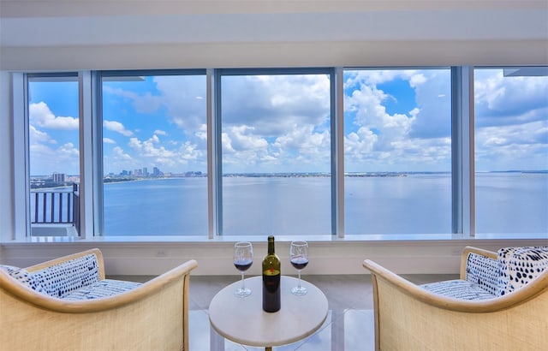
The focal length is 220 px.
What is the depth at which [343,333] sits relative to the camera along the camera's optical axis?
1579 millimetres

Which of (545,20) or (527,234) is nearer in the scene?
(545,20)

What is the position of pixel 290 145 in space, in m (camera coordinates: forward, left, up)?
(2.81, -0.22, 0.39)

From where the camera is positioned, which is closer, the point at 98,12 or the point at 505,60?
the point at 98,12

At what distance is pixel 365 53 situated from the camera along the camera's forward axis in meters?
2.43

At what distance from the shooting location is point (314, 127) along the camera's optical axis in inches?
108

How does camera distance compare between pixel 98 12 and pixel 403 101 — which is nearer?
pixel 98 12

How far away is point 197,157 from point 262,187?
0.93 meters

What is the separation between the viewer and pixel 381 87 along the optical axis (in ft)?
8.96

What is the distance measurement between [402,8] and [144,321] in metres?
2.97

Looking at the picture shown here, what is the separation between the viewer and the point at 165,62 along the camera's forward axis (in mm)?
2453

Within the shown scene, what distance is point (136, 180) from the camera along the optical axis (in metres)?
2.88

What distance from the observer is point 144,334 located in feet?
3.40

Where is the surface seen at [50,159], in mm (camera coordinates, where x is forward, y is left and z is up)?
(2732, 2797, 199)

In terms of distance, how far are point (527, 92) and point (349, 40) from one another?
2346 millimetres

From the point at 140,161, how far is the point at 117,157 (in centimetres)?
28

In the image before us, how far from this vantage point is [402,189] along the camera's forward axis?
9.65 ft

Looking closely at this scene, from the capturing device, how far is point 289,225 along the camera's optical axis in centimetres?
277

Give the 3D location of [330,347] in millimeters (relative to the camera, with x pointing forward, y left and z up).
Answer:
(1464, -377, -1153)

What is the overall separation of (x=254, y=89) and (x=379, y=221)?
232cm

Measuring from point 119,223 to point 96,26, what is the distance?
218 cm
